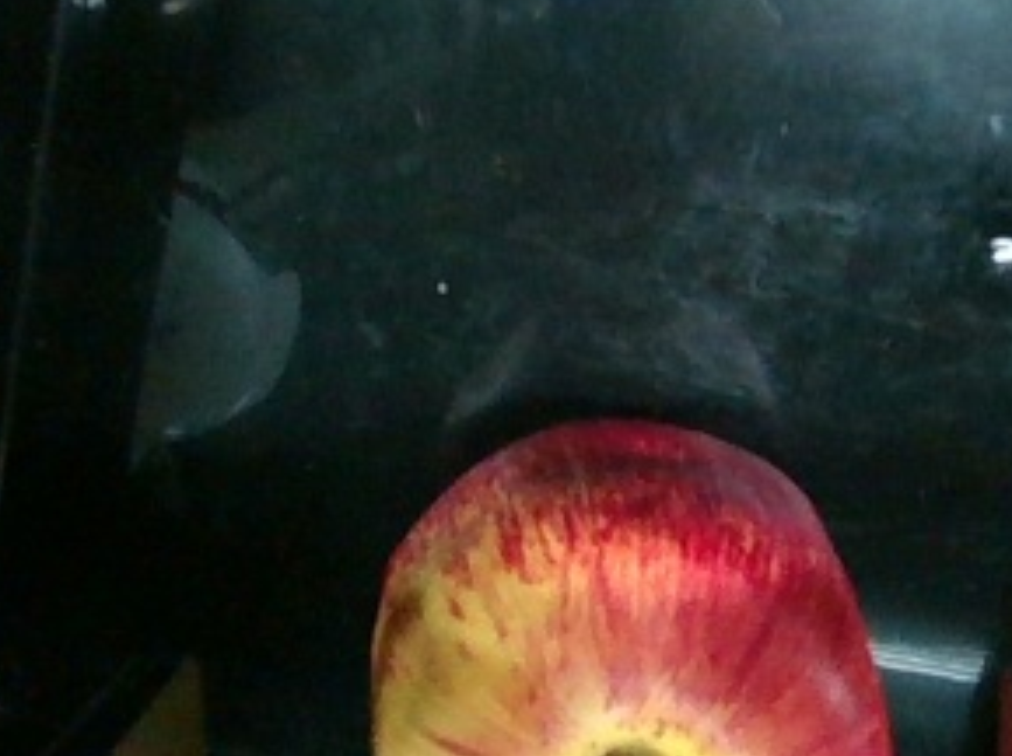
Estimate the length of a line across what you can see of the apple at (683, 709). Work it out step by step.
Actual size: about 6.3 cm
Opposite edges: (373, 735), (882, 693)
Size in pixels = sqrt((882 - 373)^2 + (735 - 693)^2) = 511 px
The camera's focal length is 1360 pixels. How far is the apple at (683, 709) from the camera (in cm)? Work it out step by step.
Distance = focal length * actual size / size in pixels = 1360 * 6.3 / 511 = 16.8 cm
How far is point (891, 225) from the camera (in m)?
0.215
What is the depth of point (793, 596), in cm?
16.8
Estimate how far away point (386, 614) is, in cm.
17.3
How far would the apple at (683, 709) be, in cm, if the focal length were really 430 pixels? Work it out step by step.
Distance = focal length * actual size / size in pixels = 430 * 6.3 / 511 = 5.3 cm
